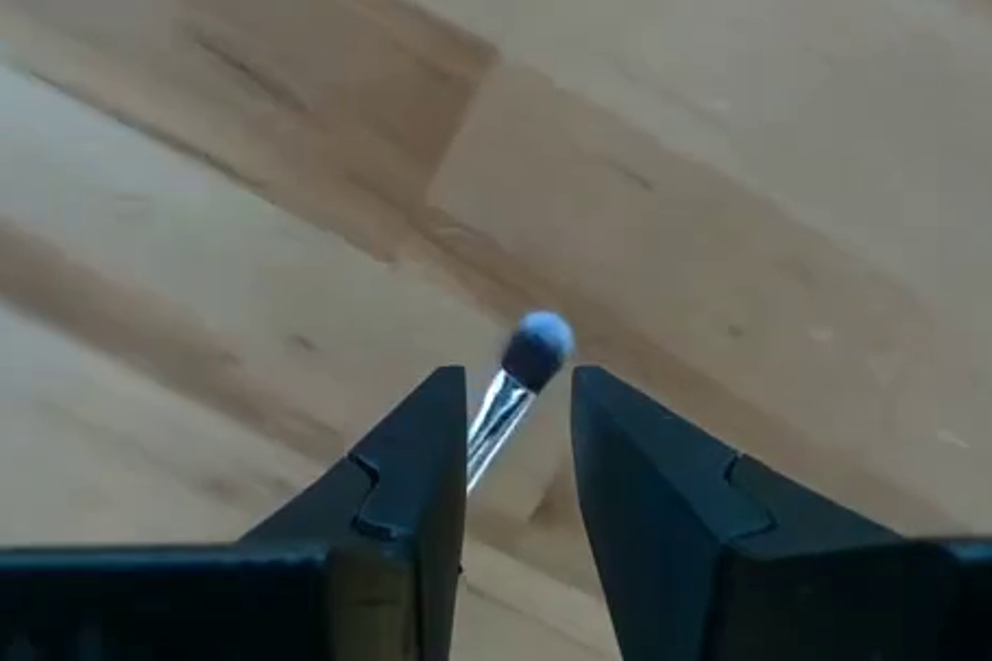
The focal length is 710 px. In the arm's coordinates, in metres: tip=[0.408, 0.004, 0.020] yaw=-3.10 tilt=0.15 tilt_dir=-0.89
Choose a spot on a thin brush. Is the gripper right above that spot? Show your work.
Thin brush: pixel (539, 347)
Going straight down, the gripper lands at: (526, 340)
Error right in the picture: about 0.003 m
Error up in the picture: about -0.001 m
Picture right, in the arm's axes = (cos(yaw), sin(yaw)) = (cos(-3.10), sin(-3.10)) = (-0.999, -0.042)
Picture up, in the arm's axes = (-sin(yaw), cos(yaw)) = (0.042, -0.999)
Move = error right * picture right + error up * picture up = 0.003 * (-0.999, -0.042) + (-0.001) * (0.042, -0.999) = (-0.003, 0.001) m
Target = tip + move = (0.408, 0.004) + (-0.003, 0.001) = (0.405, 0.005) m
Length of the move = sqrt((-0.003)^2 + 0.001^2) = 0.003 m
Lined up (within 0.02 m)? 0.003 < 0.02, so yes
